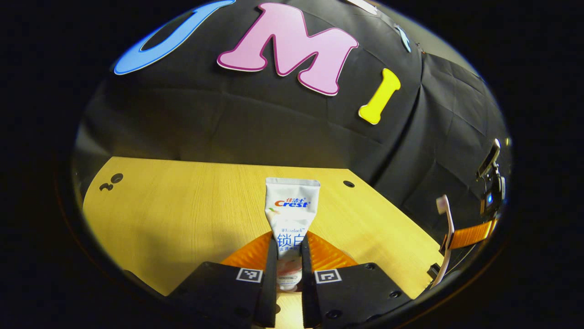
I'd like the distance from the camera to the toothpaste @ (292, 214). Answer in cm. Tell me briefly. -> 11.9 cm.
Pixel (271, 235) is how far from the camera? Answer in cm. Answer in a sentence. -> It's roughly 12.5 cm from the lens.
In the actual world, the toothpaste @ (292, 214) is how far from pixel (263, 224)? Answer in cm. Tell me briefly. -> 19.4 cm or so.
Can you tell how far pixel (179, 134) is from the camera? Answer in cm. Tell me briefly. -> Depth: 30.6 cm.
What distance is pixel (378, 182) from the camera at? Answer in cm. Tell me briefly. -> 78.2 cm.
